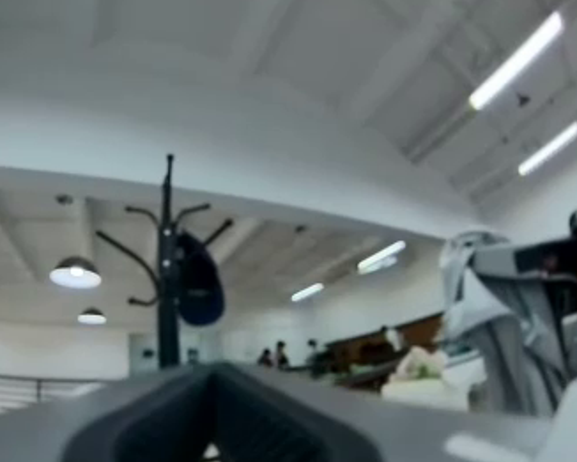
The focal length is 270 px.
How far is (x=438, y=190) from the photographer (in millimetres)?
4084

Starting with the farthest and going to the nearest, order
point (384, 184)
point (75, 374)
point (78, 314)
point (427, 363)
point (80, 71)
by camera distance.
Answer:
point (78, 314) → point (75, 374) → point (384, 184) → point (80, 71) → point (427, 363)

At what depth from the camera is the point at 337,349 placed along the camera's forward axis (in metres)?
6.669

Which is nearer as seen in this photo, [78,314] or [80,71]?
[80,71]

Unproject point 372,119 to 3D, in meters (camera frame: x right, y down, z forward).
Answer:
(1.112, -1.396, 3.356)

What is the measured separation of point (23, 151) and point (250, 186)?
139.1 cm

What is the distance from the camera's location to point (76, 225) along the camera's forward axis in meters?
3.465

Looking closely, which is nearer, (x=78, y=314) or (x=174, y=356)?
(x=174, y=356)

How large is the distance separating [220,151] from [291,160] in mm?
641

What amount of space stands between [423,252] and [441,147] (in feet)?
8.952

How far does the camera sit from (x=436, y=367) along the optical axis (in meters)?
0.749

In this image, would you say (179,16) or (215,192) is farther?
(179,16)

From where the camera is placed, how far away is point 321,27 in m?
2.287

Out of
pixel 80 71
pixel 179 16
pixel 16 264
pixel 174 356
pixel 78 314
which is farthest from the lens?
pixel 78 314

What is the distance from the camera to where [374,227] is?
2566 mm

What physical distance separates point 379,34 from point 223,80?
67.22 inches

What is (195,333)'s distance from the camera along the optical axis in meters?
6.560

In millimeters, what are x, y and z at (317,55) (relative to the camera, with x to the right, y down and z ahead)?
(383, -1794, 2550)

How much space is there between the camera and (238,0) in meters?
1.854

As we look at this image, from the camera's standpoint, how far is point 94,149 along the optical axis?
119.6 centimetres

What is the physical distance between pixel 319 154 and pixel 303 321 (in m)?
5.874

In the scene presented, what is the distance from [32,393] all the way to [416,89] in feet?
26.980

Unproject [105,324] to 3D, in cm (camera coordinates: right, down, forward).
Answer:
(-400.2, 219.1, 484.3)
